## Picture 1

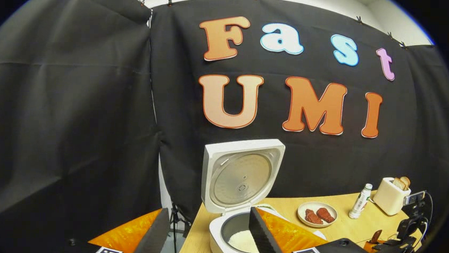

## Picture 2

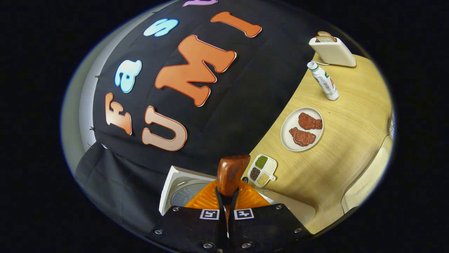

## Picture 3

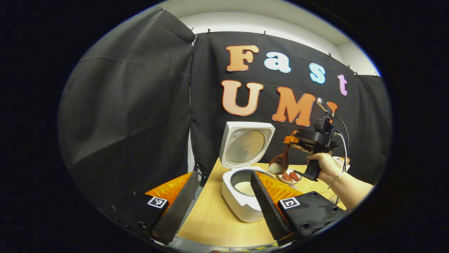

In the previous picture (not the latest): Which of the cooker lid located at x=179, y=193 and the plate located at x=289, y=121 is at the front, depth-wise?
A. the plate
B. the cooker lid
B
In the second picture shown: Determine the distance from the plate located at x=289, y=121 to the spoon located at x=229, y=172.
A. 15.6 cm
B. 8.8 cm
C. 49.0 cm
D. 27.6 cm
C
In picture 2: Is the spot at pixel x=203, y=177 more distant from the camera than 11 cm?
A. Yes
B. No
A
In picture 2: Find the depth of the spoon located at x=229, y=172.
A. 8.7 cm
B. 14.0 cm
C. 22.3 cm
A
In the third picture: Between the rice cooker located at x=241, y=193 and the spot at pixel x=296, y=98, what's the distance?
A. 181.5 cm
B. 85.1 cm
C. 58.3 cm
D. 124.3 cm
B
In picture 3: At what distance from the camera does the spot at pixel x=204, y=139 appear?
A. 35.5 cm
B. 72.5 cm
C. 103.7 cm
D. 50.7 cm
C
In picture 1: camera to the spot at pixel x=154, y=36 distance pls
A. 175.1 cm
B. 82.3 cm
B
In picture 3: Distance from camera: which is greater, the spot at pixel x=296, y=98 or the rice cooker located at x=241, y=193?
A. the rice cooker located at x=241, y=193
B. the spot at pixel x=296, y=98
B
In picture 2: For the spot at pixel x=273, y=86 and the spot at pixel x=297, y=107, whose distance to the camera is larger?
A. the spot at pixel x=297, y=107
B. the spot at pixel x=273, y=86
B
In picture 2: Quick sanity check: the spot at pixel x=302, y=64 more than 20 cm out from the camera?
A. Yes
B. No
A
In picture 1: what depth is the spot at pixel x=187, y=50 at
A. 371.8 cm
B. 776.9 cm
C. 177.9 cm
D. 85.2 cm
D
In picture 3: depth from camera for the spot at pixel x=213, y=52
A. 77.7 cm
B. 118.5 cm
A
